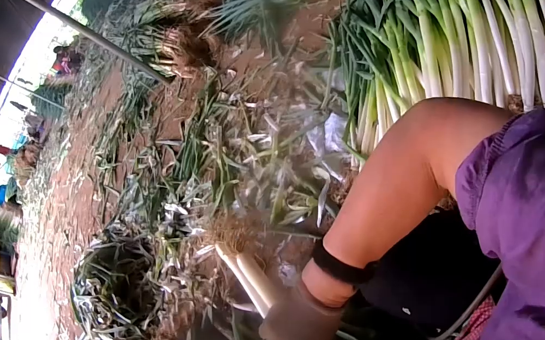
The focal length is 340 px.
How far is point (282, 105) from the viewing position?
1704 millimetres

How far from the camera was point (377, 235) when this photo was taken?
0.999ft

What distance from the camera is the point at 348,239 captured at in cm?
31.6

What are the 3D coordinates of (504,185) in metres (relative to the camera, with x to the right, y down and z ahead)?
(0.141, 0.006, 0.170)

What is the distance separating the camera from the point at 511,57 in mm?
589

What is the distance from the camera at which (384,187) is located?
285 mm

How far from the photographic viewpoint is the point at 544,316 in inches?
6.24

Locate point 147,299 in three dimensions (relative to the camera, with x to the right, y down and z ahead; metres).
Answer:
(-0.784, 0.785, 1.864)

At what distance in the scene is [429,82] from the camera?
0.79 meters

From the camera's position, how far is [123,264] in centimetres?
206.7

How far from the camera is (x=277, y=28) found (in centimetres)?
207.2

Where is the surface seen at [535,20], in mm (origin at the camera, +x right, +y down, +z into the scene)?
(551, -341, 502)
